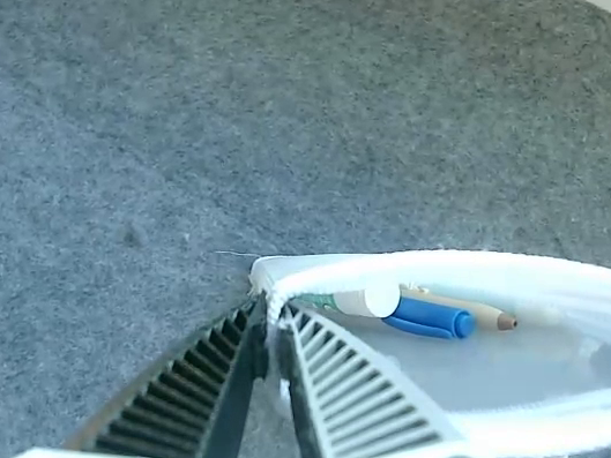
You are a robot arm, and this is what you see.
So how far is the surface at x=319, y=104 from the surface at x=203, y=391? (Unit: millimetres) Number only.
281
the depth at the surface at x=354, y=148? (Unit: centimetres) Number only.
34.6
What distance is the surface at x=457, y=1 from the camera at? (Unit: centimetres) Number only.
39.8
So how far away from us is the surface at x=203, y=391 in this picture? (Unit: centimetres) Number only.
10.1
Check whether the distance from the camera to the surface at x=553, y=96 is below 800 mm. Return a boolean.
true
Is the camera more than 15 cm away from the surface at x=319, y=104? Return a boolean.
true
